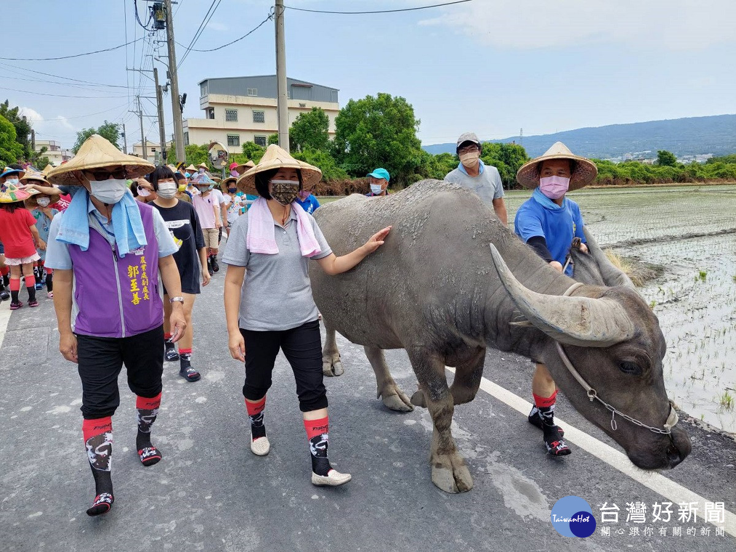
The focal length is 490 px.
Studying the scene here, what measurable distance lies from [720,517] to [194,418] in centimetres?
336

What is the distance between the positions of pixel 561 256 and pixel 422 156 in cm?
3246

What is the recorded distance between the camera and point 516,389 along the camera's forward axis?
4141mm

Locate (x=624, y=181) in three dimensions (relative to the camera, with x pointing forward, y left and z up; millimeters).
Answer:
(38719, -20228, 7486)

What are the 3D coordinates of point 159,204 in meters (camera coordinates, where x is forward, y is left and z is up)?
(4.82, 2.06, 0.70)

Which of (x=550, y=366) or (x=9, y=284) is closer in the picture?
(x=550, y=366)

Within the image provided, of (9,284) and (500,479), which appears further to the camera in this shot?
(9,284)

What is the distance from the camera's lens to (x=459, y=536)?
8.14 ft

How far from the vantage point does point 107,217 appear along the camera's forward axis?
2768 mm

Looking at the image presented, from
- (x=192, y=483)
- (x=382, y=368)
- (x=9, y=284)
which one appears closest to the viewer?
(x=192, y=483)

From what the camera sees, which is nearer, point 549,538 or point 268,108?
point 549,538

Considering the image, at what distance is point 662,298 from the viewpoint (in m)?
7.30

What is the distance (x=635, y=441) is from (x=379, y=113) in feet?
112

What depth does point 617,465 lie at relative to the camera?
9.81ft

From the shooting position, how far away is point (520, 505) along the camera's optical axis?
2.70 meters

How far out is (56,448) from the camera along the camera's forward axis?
329cm

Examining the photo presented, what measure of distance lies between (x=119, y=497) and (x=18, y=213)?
607 centimetres

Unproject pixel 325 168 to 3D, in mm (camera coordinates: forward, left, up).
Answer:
(32469, 2824, 7090)

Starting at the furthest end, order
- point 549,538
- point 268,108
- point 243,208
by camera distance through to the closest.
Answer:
point 268,108
point 243,208
point 549,538

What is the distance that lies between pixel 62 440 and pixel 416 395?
2.48 m

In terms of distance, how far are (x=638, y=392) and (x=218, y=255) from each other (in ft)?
37.2

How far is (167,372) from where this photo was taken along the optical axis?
4633mm

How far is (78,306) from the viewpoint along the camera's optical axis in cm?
271
